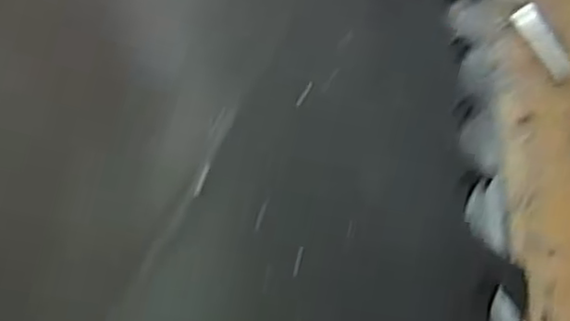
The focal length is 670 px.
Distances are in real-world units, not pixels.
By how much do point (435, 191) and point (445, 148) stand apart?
3.4 centimetres

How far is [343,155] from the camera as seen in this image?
457 mm

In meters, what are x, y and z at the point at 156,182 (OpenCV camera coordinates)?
(-0.083, 0.014, 0.437)

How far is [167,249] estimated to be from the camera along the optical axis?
17.15 inches

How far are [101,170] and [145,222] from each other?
4.3cm

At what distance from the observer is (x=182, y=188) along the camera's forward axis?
1.443 feet

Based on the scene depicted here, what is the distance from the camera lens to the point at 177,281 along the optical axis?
432 mm

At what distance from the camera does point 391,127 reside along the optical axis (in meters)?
0.47

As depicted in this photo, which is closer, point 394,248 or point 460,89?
point 394,248

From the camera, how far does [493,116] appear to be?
480 mm

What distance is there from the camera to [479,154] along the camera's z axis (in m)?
0.47

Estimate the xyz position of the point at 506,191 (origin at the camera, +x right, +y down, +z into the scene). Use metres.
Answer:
(0.149, 0.021, 0.451)

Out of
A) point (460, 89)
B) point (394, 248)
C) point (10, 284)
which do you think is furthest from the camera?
point (460, 89)

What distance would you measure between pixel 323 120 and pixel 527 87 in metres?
0.16

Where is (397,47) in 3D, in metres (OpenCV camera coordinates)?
(0.085, -0.085, 0.502)

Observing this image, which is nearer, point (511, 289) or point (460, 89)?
point (511, 289)

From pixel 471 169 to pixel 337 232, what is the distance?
0.336 ft

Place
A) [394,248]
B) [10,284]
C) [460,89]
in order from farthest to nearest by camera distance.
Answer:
[460,89]
[394,248]
[10,284]

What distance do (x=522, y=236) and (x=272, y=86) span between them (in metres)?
0.19

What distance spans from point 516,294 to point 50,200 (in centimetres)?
29.6

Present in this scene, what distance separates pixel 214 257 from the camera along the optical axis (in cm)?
44.0

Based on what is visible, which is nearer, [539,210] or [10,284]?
[10,284]

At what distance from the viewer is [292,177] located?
0.45 metres
